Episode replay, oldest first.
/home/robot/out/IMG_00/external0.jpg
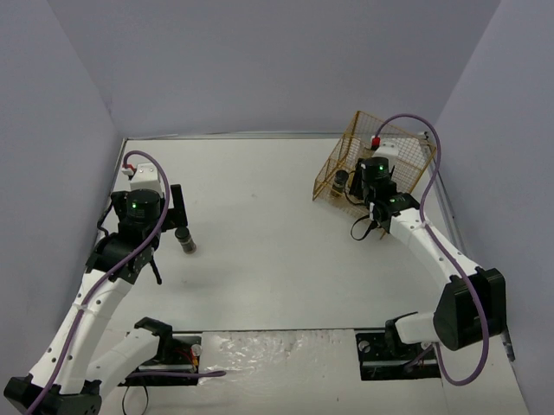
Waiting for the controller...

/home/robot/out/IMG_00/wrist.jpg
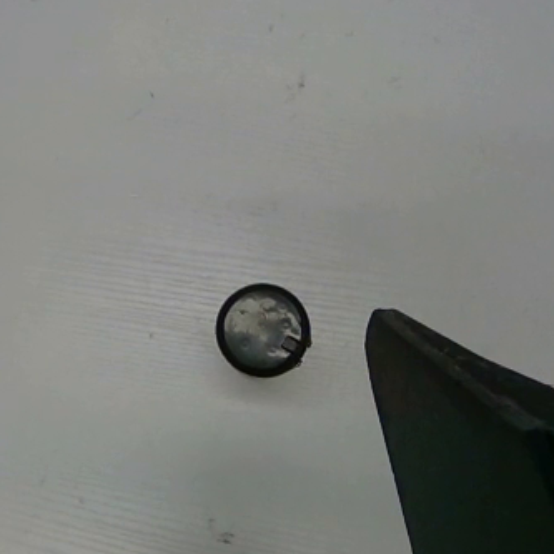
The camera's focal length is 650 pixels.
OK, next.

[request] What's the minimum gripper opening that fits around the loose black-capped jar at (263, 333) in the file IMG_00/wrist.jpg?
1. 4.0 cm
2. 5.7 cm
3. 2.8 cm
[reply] 1. 4.0 cm
